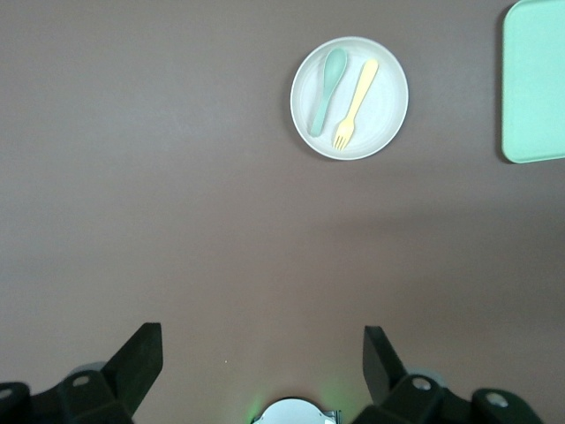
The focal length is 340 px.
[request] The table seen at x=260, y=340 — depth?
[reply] 27.6 in.
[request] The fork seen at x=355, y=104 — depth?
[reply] 23.4 in.
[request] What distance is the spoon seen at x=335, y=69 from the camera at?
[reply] 22.6 in.
